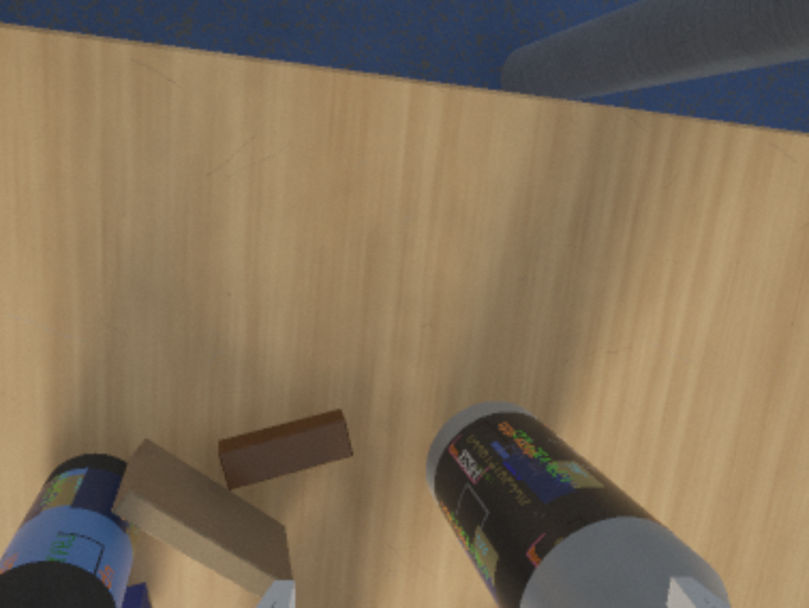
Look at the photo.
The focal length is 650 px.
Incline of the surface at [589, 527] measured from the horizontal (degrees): 90
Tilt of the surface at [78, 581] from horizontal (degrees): 90
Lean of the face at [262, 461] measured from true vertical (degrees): 90
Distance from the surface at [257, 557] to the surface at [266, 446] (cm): 4.7
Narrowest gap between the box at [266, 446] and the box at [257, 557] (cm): 0.5
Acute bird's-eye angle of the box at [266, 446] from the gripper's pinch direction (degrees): 11
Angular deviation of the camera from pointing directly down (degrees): 19
